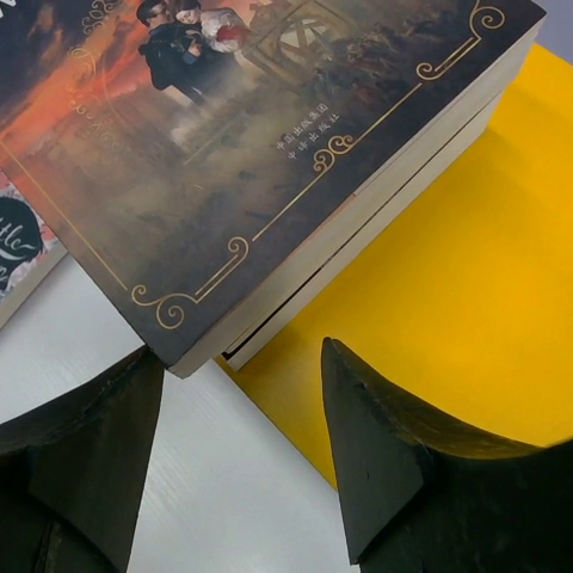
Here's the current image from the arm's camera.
distance left right from fingers to the bare yellow board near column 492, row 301?
1) left 94 millimeters 2) right 94 millimeters

2)

Find the depth of the bare yellow board.
1) 845 millimeters 2) 1841 millimeters 3) 178 millimeters 4) 387 millimeters

3)

